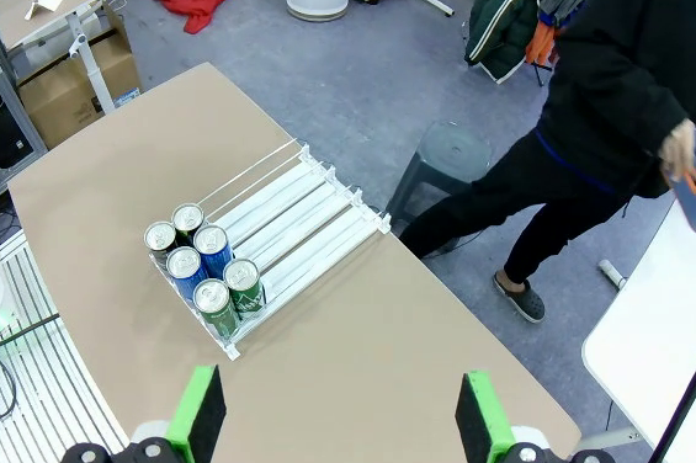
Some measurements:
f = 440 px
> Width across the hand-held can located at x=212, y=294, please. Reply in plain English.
Looks like 4.6 cm.
